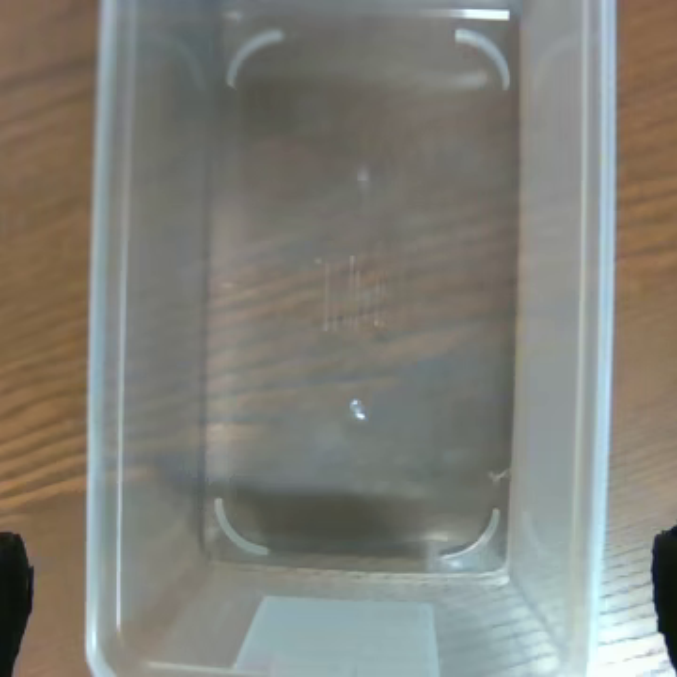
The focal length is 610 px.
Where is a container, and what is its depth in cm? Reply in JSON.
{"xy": [350, 303], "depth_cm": 31.8}
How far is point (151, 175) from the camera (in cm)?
31.0
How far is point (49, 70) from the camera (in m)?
0.327
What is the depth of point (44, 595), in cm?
32.5
